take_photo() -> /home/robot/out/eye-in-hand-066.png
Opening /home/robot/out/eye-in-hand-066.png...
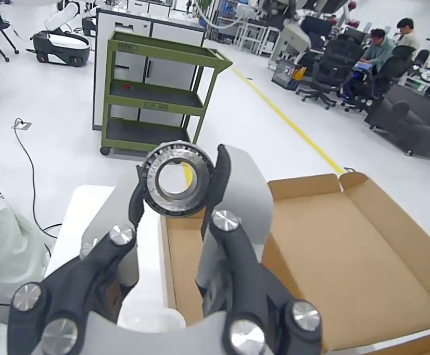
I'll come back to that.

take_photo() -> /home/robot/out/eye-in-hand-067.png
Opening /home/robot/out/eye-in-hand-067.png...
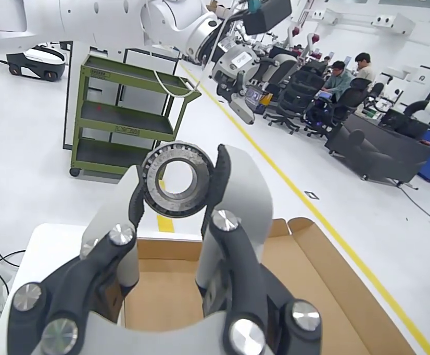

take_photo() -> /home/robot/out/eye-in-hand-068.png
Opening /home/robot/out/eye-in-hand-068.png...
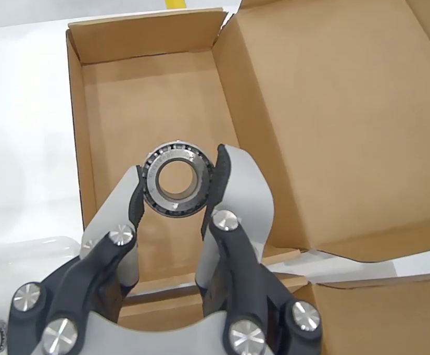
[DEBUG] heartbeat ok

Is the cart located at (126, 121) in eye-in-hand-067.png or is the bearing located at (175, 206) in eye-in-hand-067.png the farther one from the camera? cart
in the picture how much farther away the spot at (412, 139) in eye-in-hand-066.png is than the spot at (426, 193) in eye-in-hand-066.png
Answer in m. 0.43
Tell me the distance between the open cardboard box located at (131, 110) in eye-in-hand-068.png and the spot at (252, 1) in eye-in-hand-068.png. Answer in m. 0.21
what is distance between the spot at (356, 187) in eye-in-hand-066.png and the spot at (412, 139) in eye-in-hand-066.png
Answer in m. 2.66
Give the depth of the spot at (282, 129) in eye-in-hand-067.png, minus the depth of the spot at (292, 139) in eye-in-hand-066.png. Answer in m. 1.20
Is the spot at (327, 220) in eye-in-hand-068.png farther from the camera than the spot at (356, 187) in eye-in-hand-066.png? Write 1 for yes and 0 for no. 0
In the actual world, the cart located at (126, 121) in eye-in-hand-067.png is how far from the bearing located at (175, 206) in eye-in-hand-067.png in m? 1.50
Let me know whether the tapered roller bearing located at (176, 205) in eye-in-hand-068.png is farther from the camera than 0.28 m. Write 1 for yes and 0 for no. 0
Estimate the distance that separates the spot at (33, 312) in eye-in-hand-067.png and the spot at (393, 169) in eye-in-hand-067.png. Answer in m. 3.43
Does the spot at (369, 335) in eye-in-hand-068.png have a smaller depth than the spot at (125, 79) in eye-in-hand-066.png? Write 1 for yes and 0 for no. 1
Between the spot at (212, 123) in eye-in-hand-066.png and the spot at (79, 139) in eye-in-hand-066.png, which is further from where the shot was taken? spot at (212, 123) in eye-in-hand-066.png
